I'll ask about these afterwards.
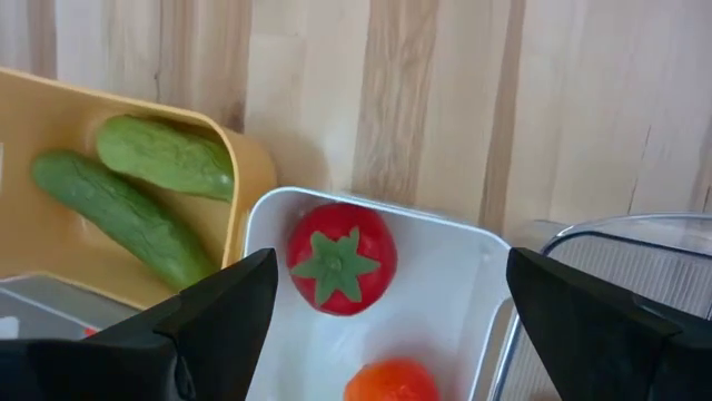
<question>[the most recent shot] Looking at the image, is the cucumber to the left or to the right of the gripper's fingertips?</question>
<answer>left</answer>
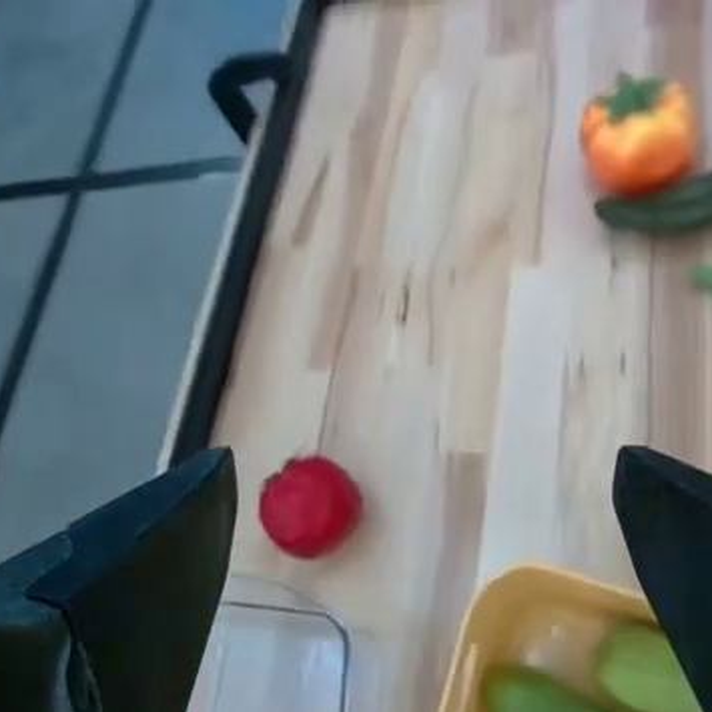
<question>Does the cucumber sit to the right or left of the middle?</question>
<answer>right</answer>
